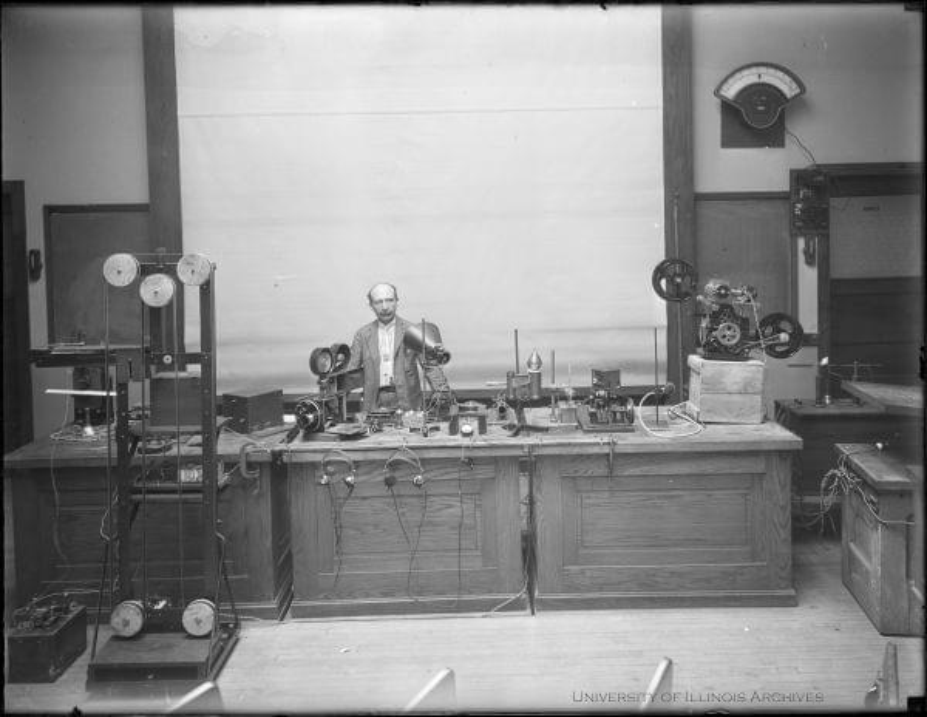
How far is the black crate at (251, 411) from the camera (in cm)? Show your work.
Edges: (219, 413), (284, 408)
Physical size ≈ 36.6 cm
Size in the image = √((284 − 219)² + (413 − 408)²) = 65 px
Focal length ≈ 900 px
Depth = focal length × physical size ÷ size in the image = 900 × 36.6 ÷ 65 = 506.8 cm
